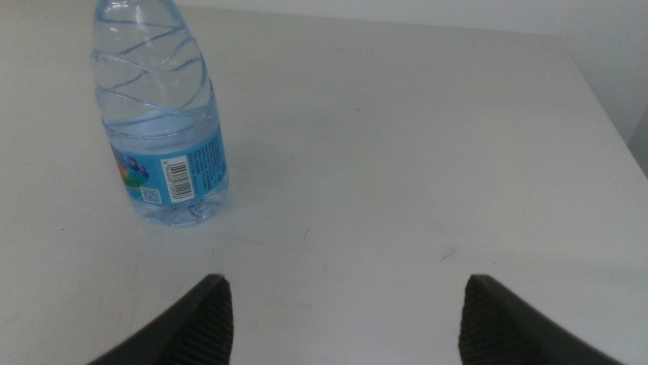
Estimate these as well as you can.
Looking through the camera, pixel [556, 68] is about 50.9 centimeters away.
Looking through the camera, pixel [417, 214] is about 31.7 centimeters away.
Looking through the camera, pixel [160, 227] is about 30.0 centimeters away.
